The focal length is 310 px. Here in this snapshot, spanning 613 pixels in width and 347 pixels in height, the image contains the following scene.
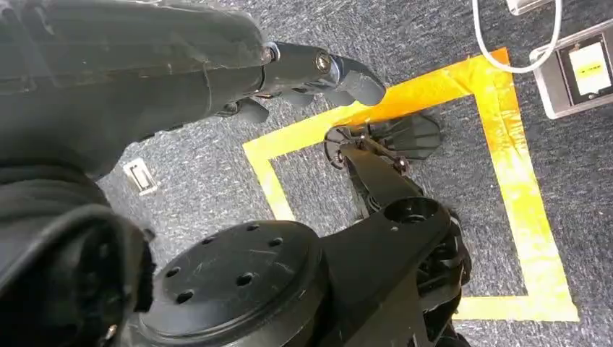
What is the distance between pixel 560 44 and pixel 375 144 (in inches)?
10.33

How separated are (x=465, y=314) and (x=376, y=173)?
1.247 feet

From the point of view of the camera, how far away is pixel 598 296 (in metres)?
0.474

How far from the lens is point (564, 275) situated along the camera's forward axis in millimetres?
480

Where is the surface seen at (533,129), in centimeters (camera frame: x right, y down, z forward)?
(31.3, -6.5, 43.2)

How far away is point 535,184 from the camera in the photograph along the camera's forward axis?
17.87 inches

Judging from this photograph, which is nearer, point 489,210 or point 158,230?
point 489,210

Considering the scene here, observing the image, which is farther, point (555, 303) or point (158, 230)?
point (158, 230)

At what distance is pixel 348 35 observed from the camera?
1.554 feet

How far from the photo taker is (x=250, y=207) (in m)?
0.624

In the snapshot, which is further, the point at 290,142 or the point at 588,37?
the point at 290,142

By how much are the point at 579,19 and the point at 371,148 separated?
297 millimetres

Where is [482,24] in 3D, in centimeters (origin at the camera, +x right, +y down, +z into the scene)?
(23.0, -20.3, 41.3)

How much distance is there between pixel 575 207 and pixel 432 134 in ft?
0.751

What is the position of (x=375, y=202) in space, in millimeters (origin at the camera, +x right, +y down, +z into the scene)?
(64, 28, 312)

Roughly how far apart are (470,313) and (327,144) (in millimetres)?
399

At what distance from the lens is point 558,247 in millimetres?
471

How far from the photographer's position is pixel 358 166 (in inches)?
15.42

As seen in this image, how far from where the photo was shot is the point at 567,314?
49.8 cm

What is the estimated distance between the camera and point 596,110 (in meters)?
0.401

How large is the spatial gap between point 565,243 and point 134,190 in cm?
78.5
